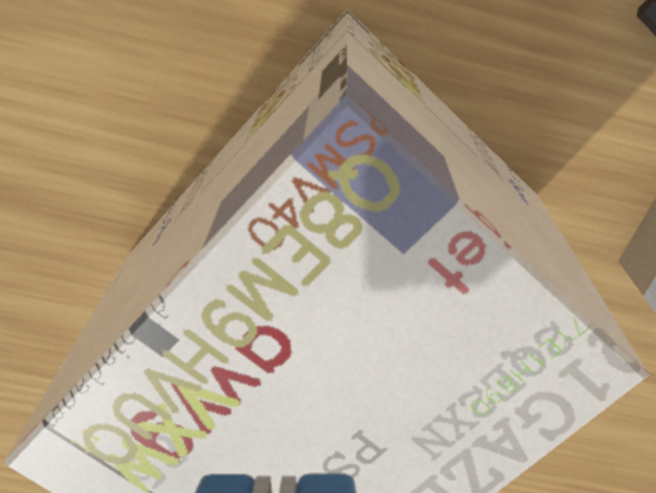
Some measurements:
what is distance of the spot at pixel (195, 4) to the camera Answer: Estimated at 15.2 centimetres.
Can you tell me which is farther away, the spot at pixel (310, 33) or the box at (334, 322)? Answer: The spot at pixel (310, 33).
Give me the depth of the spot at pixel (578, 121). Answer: The depth is 16.0 centimetres.
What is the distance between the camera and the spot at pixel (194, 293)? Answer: The camera is 9.9 centimetres from the spot at pixel (194, 293).
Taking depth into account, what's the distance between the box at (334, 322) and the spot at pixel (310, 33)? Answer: About 7.5 centimetres, straight-line.
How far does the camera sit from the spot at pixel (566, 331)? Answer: Estimated at 10.0 centimetres.
